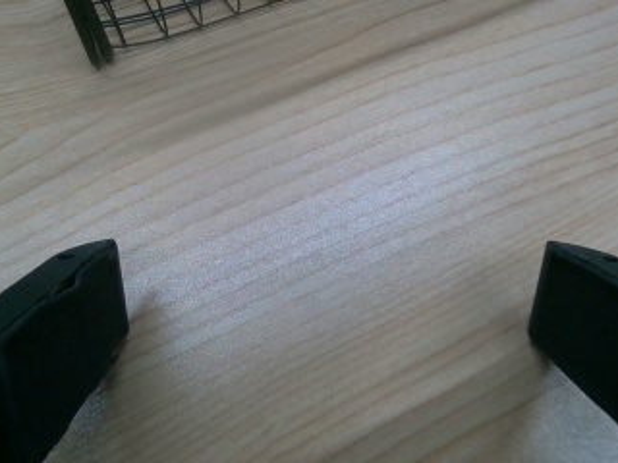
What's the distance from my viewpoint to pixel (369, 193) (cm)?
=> Looks like 11.4 cm.
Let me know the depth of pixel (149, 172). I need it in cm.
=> I'd say 11.4 cm.
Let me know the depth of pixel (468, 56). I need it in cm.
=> Around 14.0 cm.
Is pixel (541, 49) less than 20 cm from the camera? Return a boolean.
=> True
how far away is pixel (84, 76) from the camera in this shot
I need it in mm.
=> Estimated at 129 mm.
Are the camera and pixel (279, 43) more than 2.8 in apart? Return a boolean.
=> True
